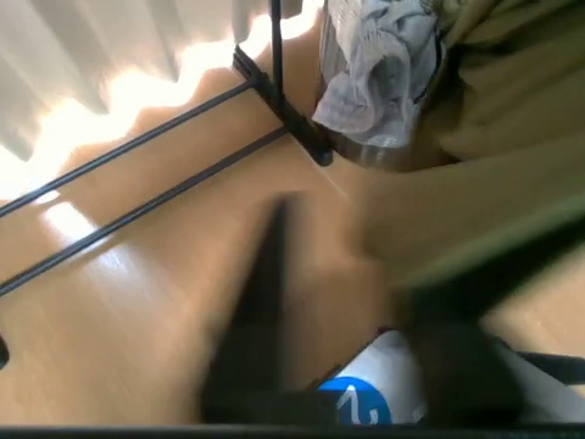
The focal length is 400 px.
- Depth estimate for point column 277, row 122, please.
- Approximately 94.2 cm.
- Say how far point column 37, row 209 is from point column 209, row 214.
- Approximately 35.3 cm.
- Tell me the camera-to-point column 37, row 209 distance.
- Approximately 84.0 cm.
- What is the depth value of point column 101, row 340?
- Approximately 74.0 cm.
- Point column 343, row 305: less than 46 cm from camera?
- No.
